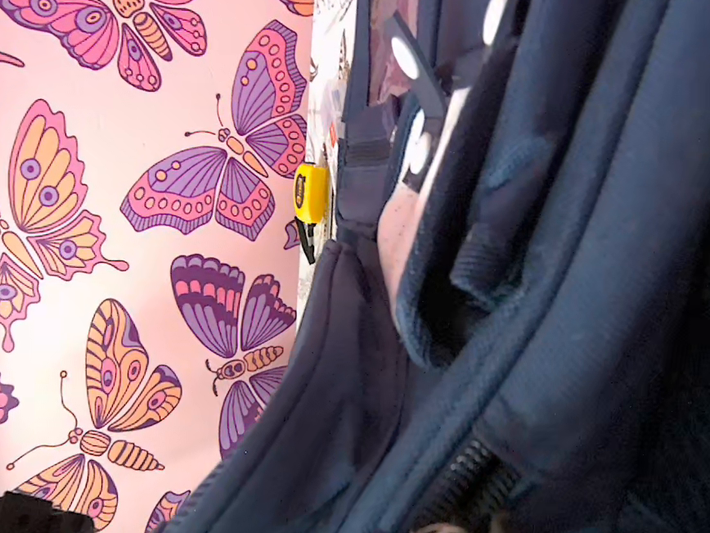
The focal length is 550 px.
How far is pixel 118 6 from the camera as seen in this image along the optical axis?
0.670 meters

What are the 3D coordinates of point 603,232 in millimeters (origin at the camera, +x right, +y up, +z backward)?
(40, 5, -84)

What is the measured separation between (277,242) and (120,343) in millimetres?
226

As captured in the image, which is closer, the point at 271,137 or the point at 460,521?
the point at 460,521

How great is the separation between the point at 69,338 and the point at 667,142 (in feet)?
2.547

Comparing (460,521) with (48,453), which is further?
(48,453)

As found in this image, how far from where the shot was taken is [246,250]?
77.6 centimetres

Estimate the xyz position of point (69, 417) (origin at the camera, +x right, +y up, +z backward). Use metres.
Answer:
(-0.348, -0.175, -0.765)

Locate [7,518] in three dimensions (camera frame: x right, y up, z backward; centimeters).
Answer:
(-15.2, -10.5, -28.0)

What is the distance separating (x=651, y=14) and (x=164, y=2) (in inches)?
27.78

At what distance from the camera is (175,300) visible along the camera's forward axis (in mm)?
766

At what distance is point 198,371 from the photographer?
796mm

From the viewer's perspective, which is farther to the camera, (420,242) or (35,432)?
(35,432)

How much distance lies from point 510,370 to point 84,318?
28.92 inches

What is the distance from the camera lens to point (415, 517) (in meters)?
0.100

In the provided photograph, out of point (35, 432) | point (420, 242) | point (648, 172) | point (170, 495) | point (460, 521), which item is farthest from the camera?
point (170, 495)

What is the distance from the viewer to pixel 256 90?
0.731 m

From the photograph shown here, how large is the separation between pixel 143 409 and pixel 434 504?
0.757m

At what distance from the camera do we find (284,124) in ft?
2.460

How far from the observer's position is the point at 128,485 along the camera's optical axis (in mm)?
809

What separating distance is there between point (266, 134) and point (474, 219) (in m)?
0.669

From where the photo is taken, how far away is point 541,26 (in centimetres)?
9.1

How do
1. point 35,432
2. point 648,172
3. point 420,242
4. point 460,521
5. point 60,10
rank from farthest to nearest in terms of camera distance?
1. point 35,432
2. point 60,10
3. point 420,242
4. point 460,521
5. point 648,172
